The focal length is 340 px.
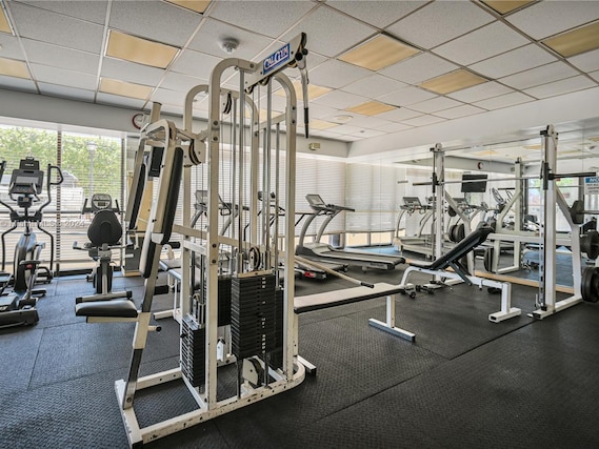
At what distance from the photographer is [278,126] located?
2.19 metres

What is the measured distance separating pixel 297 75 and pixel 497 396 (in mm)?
3599

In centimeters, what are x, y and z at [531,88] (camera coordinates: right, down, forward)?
(291, -171, 440)

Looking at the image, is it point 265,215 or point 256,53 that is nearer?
point 265,215

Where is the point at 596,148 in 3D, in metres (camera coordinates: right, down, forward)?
(4.67, -1.20, 5.55)

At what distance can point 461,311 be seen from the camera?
13.0ft

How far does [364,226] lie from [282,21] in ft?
21.2

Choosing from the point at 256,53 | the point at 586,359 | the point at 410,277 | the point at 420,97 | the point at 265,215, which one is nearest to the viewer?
the point at 265,215

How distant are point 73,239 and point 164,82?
317cm

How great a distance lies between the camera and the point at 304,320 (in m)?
3.54

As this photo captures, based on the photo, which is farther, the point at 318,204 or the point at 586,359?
the point at 318,204

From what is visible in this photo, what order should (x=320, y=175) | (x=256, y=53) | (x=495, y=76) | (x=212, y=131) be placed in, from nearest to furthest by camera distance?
(x=212, y=131) → (x=256, y=53) → (x=495, y=76) → (x=320, y=175)

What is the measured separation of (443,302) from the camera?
14.2ft

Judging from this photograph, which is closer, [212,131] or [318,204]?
[212,131]

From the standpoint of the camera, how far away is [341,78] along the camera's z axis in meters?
4.09

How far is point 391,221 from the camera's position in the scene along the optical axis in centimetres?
892

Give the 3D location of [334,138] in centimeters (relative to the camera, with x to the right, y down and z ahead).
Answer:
(76, -192, 759)

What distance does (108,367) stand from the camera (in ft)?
7.92

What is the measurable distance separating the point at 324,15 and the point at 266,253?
203 centimetres

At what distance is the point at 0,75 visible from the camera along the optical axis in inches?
151

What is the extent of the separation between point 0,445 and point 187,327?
100 centimetres

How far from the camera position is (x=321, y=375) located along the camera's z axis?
2391 millimetres

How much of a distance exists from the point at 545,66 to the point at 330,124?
10.9ft
